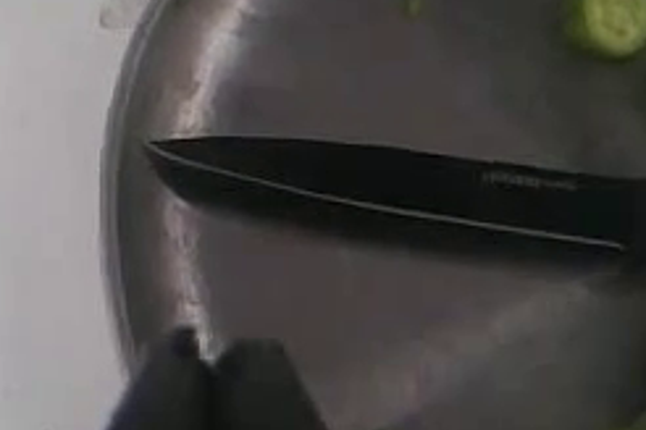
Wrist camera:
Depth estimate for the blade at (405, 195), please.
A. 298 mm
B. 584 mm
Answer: A.
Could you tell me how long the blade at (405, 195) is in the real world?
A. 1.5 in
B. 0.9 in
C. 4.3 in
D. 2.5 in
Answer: C.
